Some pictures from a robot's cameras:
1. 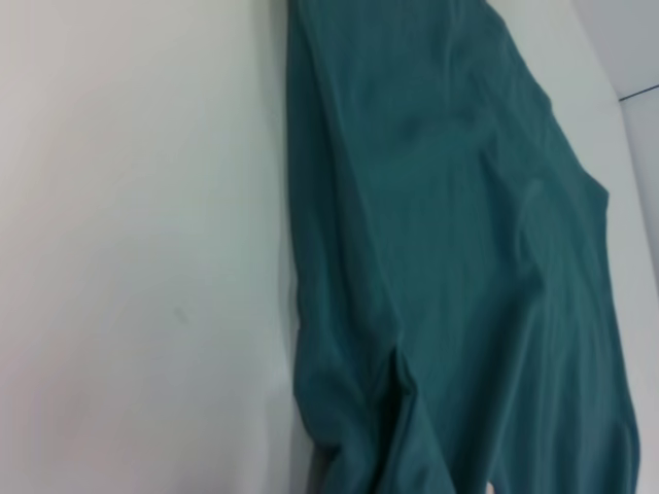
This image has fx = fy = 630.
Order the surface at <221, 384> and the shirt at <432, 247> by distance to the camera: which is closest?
Closer: the surface at <221, 384>
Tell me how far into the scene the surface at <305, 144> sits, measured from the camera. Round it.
Looks like 10 inches.
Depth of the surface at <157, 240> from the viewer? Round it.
The camera is 7 inches from the surface at <157, 240>.
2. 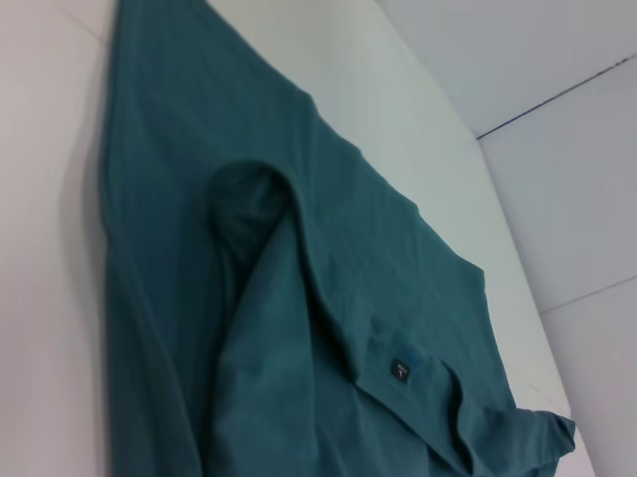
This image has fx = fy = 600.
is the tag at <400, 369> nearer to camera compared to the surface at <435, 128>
Yes.
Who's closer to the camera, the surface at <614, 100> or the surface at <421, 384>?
The surface at <421, 384> is nearer the lens.
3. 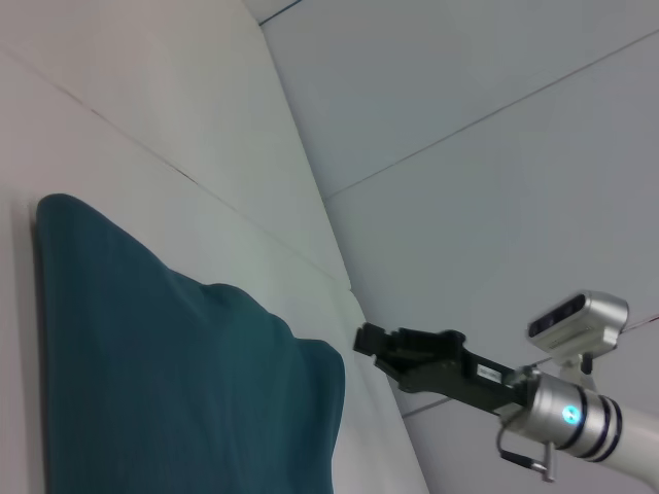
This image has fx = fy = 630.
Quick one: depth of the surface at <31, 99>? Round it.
16 inches.
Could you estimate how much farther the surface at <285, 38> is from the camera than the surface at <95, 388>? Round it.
by 35 inches
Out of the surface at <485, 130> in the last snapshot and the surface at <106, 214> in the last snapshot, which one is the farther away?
The surface at <485, 130> in the last snapshot, I'd say.
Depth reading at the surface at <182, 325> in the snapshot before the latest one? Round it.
The camera is 11 inches from the surface at <182, 325> in the snapshot before the latest one.
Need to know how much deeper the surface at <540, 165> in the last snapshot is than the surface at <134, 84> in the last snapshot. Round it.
That's about 16 inches.
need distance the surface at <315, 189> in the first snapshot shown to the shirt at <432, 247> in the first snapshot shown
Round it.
It's about 4 inches.
